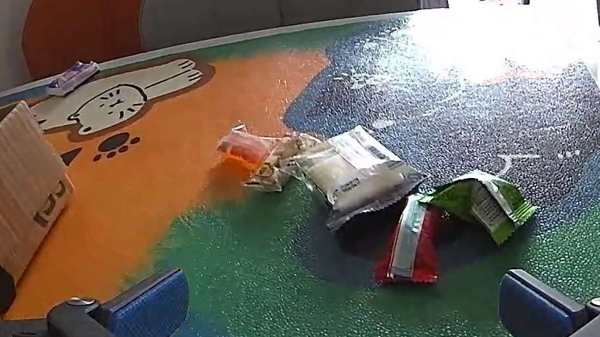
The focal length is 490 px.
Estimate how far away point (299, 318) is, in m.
0.261
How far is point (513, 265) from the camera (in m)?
0.259
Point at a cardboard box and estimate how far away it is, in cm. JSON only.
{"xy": [5, 190], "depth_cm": 31.5}
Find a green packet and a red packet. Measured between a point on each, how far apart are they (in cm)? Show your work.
Green packet: at (481, 196), depth ≈ 27.1 cm
Red packet: at (408, 259), depth ≈ 26.4 cm
Offset across the image ≈ 5.4 cm
Depth offset = 27.1 - 26.4 = 0.7 cm
Total distance = √(offset across the image² + depth offset²) = √(5.4² + 0.7²) = 5.4 cm
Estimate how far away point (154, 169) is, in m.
0.414
